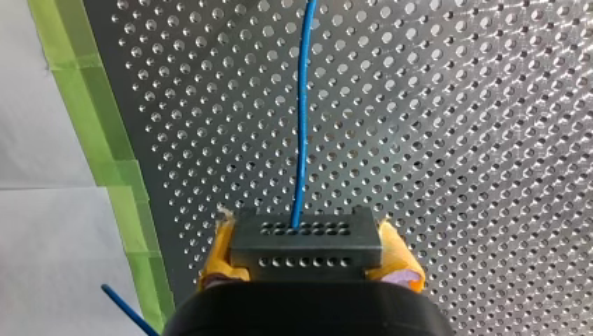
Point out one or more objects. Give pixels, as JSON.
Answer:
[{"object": "blue cable", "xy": [301, 126]}, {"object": "black connector", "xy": [305, 231]}]

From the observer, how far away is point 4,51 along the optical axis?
1.262ft

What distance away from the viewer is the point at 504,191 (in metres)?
0.409

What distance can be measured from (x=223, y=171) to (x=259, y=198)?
45 mm

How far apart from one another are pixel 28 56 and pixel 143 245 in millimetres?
214

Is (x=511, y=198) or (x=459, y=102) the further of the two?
(x=511, y=198)

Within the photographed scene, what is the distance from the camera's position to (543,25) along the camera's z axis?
345mm

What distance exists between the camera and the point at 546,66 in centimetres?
35.8

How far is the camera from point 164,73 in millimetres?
386

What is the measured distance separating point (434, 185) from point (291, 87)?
0.167 m

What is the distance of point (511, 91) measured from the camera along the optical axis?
37.2 centimetres

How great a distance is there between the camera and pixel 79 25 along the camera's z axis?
14.60 inches

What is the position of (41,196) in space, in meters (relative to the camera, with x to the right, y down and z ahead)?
(-0.271, 0.018, 0.447)

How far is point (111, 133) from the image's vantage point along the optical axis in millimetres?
410

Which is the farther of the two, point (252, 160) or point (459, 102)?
point (252, 160)

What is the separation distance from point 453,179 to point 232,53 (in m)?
0.237

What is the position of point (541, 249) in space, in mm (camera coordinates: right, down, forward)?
(248, 71, 430)

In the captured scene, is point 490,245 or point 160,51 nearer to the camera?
point 160,51
